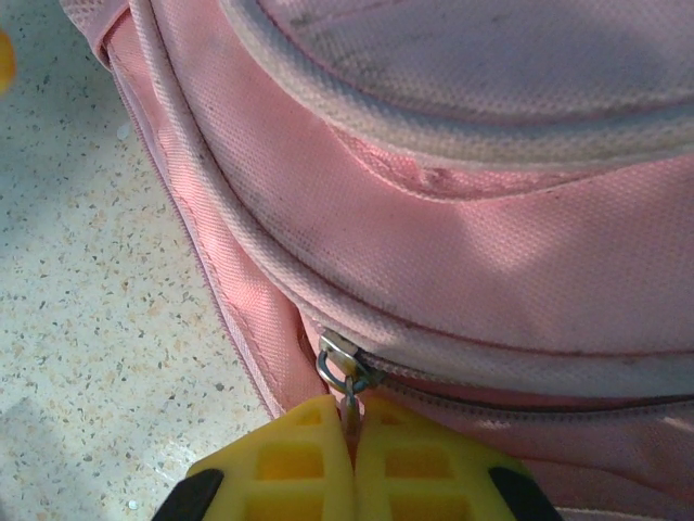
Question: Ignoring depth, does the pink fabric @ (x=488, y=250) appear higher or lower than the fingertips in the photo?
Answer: Higher.

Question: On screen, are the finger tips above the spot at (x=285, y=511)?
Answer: Yes.

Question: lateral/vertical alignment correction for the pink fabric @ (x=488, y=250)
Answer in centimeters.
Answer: Right 2.3 centimetres, up 4.1 centimetres.

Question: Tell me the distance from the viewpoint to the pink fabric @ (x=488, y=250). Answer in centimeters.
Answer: 7.5 centimetres.

